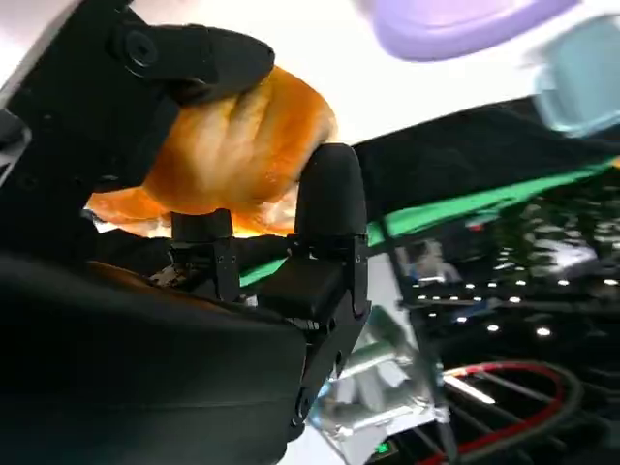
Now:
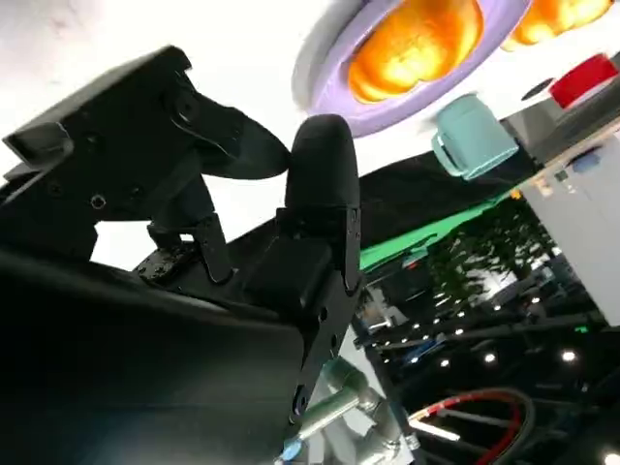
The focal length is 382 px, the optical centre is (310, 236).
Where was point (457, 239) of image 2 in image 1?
[535, 205]
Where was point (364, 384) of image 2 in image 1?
[402, 339]
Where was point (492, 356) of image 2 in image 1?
[546, 331]
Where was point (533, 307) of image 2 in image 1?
[605, 289]
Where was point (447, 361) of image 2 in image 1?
[495, 327]
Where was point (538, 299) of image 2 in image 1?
[613, 282]
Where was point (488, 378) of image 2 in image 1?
[537, 351]
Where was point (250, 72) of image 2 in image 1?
out of view
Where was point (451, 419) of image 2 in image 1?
[489, 383]
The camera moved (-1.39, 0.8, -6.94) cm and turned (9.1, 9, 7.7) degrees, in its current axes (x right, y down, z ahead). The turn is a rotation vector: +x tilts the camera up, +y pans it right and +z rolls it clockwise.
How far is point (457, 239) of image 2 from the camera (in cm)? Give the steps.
In image 1: (535, 205)
Lens distortion: small
Without the rotation = (535, 205) rotated by (-9.1, -9, -7.7) degrees = (458, 242)
Shift in y = 242 - 239 = 3 px, too small to triangulate
Depth ~ 420.8 cm
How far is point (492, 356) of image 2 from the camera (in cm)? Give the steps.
In image 1: (546, 331)
Lens distortion: small
Without the rotation = (546, 331) rotated by (-9.1, -9, -7.7) degrees = (492, 359)
Shift in y = 359 - 356 = 3 px, too small to triangulate
Depth ~ 452.4 cm
